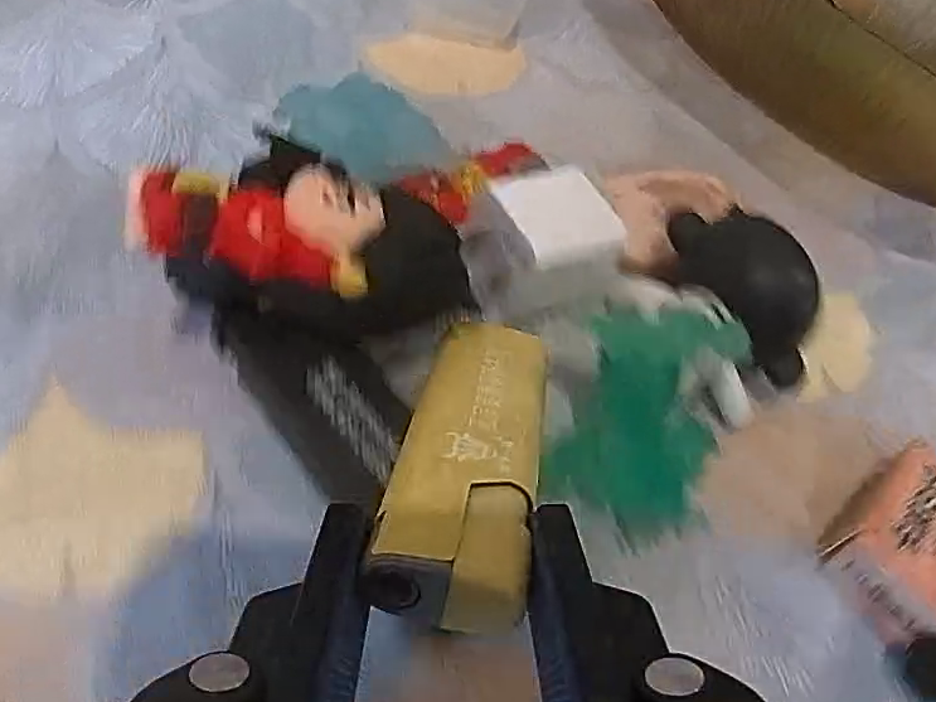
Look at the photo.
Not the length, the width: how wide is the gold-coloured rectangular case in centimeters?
2.3 cm
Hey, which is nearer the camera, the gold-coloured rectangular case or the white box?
The gold-coloured rectangular case
